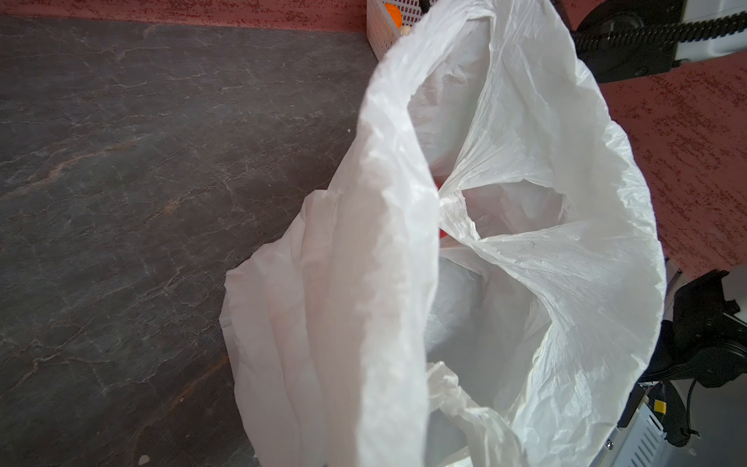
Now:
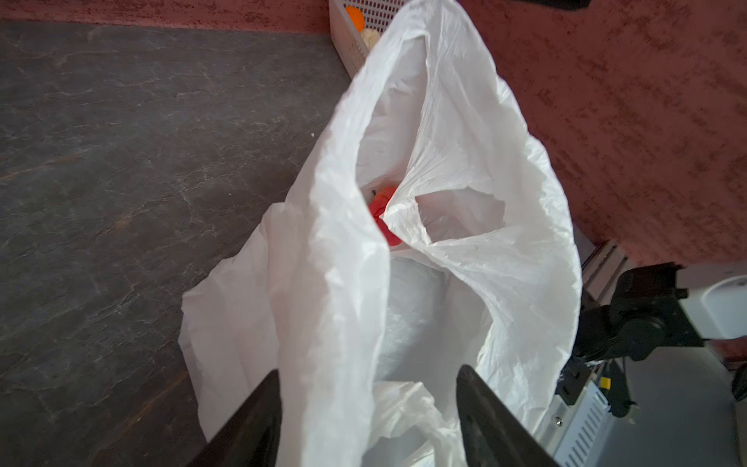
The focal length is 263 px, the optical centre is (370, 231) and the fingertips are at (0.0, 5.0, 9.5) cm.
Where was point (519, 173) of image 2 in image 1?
[590, 163]
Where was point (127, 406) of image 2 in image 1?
[171, 386]
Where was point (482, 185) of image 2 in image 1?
[541, 178]
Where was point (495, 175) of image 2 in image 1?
[558, 166]
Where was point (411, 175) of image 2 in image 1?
[461, 167]
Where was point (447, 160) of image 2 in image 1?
[503, 151]
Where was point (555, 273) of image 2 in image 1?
[632, 272]
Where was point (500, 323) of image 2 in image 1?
[558, 327]
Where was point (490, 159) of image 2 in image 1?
[554, 149]
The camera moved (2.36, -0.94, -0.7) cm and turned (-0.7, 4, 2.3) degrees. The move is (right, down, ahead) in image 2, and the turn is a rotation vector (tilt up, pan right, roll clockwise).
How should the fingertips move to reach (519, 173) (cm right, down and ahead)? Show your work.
Same point in image 1: (590, 163)
Lens distortion: small
Without the rotation = (590, 163) rotated by (0.7, -4, -2.3) degrees = (558, 155)
Shift in x = 558 - 519 = 39 px
Pixels from centre = 558 - 370 = 188 px
Depth = (focal length * move right - pixels from centre * move ahead) / shift = (263 * 2.36 - 188 * (-0.7)) / 39 = (620.68 - (-131.6)) / 39 = 752.28 / 39 = 19.3 cm
Right of the camera ≈ 10.9 cm
Down from the camera ≈ -4.0 cm
Offset = (right, down, depth) - fingertips = (10.9, -4.0, 19.3) - (0.0, 5.0, 9.5) = (10.9, -9.0, 9.8) cm
Is that point where the fingertips would close? no
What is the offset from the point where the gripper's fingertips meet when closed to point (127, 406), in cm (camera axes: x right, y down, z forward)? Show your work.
Same point in image 1: (171, 386)
Lens distortion: small
Without the rotation = (171, 386) rotated by (0.7, -4, -2.3) degrees = (149, 399)
Shift in x = 149 - 127 = 22 px
Pixels from centre = 149 - 370 = -221 px
Depth = (focal length * move right - pixels from centre * move ahead) / shift = (263 * 2.36 - (-221) * (-0.7)) / 22 = (620.68 - 154.7) / 22 = 465.98 / 22 = 21.2 cm
Right of the camera ≈ -19.8 cm
Down from the camera ≈ 13.3 cm
Offset = (right, down, depth) - fingertips = (-19.8, 13.3, 21.2) - (0.0, 5.0, 9.5) = (-19.8, 8.3, 11.7) cm
Is that point where the fingertips would close? no
